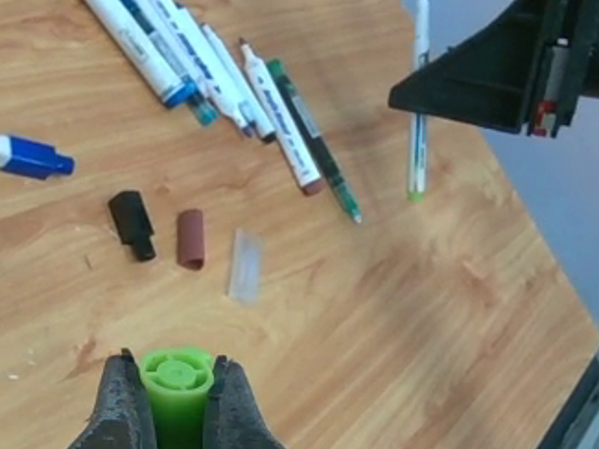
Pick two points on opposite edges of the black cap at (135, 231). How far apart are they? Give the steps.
Physical span ≈ 3.5 cm
Edges: (121, 192), (146, 261)
Apparent span = √((146 − 121)² + (261 − 192)²) = 73 px
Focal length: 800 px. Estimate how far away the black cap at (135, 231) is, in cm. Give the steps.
Depth = focal length × physical span ÷ apparent span = 800 × 3.5 ÷ 73 = 38.4 cm
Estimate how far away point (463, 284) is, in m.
0.58
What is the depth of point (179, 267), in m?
0.40
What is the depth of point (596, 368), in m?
0.69
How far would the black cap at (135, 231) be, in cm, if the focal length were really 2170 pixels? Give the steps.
Depth = focal length × physical span ÷ apparent span = 2170 × 3.5 ÷ 73 = 104.0 cm
